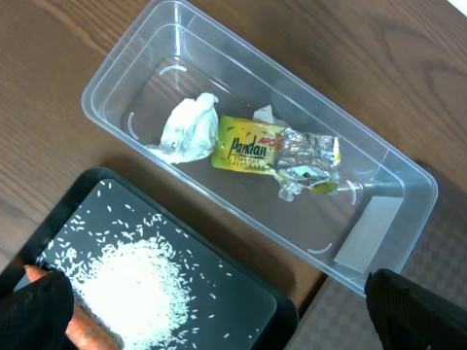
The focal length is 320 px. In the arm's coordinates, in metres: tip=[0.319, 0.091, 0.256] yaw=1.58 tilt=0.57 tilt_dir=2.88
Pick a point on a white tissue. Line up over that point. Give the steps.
White tissue: at (190, 130)
Going straight down, the gripper lands at: (176, 226)
Error right in the image ~ 0.010 m
Error up in the image ~ 0.099 m
Image right, in the arm's axes = (cos(yaw), sin(yaw)) = (cos(1.58), sin(1.58)) = (-0.009, 1.000)
Image up, in the arm's axes = (-sin(yaw), cos(yaw)) = (-1.000, -0.009)
Move = error right * image right + error up * image up = 0.010 * (-0.009, 1.000) + 0.099 * (-1.000, -0.009) = (-0.099, 0.009) m
Goal = tip + move = (0.319, 0.091) + (-0.099, 0.009) = (0.220, 0.100) m
Length of the move = sqrt((-0.099)**2 + 0.009**2) = 0.099 m
Lined up to begin with (within 0.02 m)? 0.099 >= 0.02, so no
